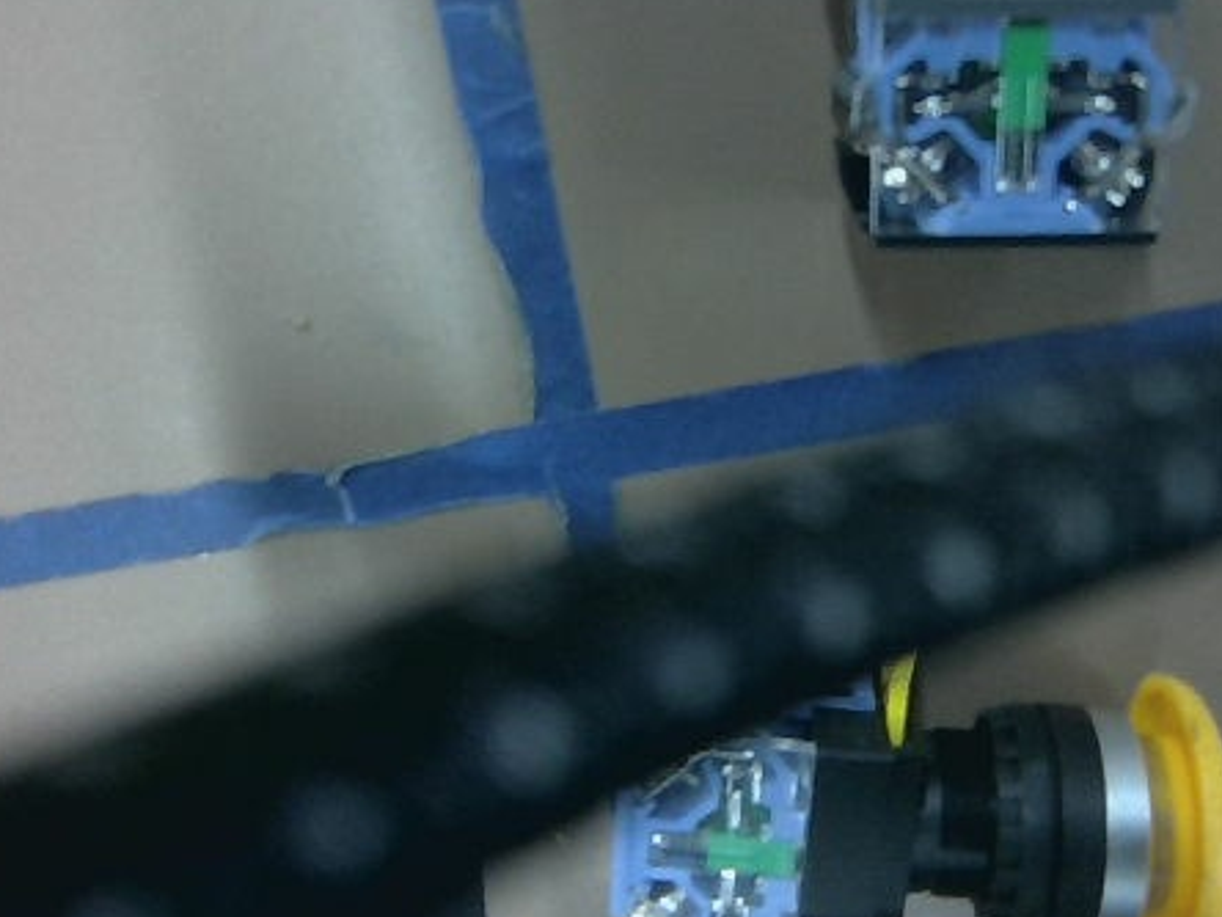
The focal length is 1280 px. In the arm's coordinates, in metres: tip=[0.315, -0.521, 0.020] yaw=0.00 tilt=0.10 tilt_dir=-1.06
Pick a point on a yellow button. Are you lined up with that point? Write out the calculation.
Yellow button: pixel (1003, 868)
Spot straight below the gripper: (860, 821)
Offset right in the picture: about 0.018 m
Offset up in the picture: about -0.007 m
Picture right, in the arm's axes = (cos(yaw), sin(yaw)) = (cos(0.00), sin(0.00)) = (1.000, 0.000)
Picture up, in the arm's axes = (-sin(yaw), cos(yaw)) = (0.000, 1.000)
Move = offset right * picture right + offset up * picture up = 0.018 * (1.000, 0.000) + (-0.007) * (0.000, 1.000) = (0.018, -0.007) m
New position = tip + move = (0.315, -0.521) + (0.018, -0.007) = (0.333, -0.528) m
Distance to move = sqrt(0.018^2 + (-0.007)^2) = 0.019 m
Lined up (within 0.02 m)? 0.019 < 0.02, so yes
